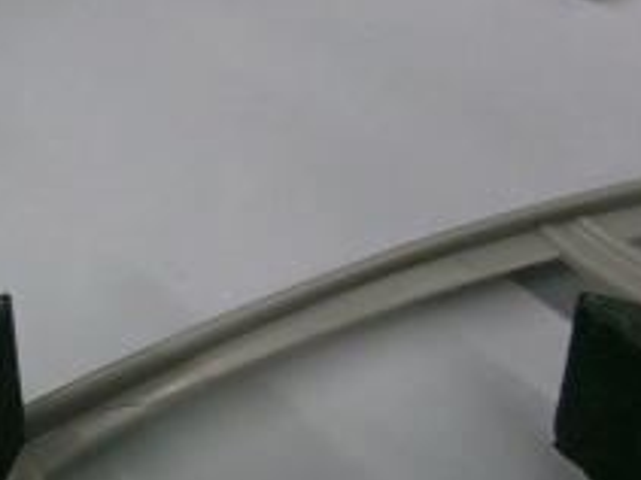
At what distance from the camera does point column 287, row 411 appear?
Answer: Close to 11.3 cm.
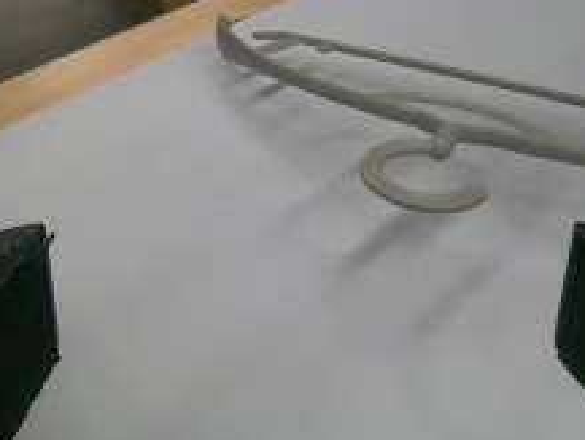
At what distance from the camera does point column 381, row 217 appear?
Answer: Close to 35.2 cm.
